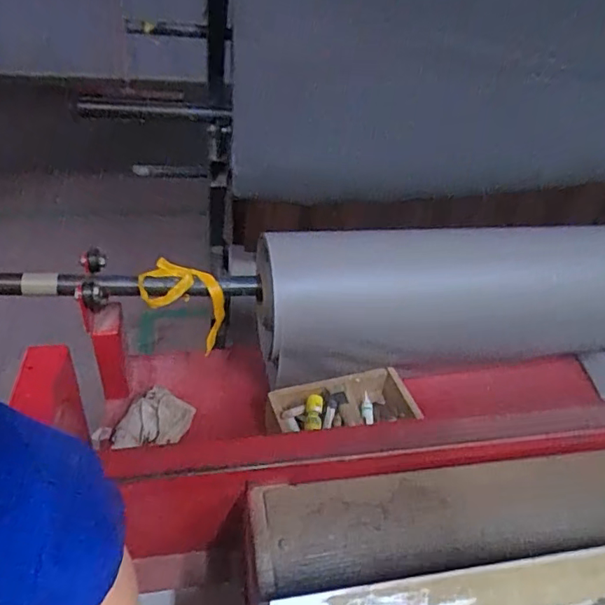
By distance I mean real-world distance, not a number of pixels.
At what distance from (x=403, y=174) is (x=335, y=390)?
1.288 ft

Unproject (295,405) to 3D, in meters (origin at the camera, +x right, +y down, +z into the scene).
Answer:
(-0.012, 0.165, 0.854)

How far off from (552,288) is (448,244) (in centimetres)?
19.1

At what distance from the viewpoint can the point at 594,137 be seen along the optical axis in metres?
1.04

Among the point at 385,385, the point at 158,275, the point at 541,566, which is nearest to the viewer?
the point at 541,566

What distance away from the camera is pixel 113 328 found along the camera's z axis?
824mm

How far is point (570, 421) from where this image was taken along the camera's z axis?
1.984ft

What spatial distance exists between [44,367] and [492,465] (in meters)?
0.57

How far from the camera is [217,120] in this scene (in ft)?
3.19

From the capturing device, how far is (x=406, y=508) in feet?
1.99

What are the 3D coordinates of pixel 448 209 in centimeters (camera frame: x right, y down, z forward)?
(30.4, -19.3, 111.2)

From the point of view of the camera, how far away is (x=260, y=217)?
1332 mm

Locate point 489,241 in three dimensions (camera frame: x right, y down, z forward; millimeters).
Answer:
(309, -100, 884)

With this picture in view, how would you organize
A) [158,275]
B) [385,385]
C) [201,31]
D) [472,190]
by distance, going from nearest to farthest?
[158,275] → [385,385] → [472,190] → [201,31]

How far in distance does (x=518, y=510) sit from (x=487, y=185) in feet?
2.22

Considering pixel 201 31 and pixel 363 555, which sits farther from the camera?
pixel 201 31

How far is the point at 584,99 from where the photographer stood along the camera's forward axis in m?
0.94

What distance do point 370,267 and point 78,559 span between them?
62.2cm

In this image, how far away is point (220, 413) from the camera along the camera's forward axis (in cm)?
96.0

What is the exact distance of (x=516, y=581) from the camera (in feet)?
1.59

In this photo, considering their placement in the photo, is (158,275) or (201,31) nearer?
(158,275)

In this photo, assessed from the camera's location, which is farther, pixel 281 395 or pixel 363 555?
pixel 281 395

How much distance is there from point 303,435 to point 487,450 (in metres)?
0.21
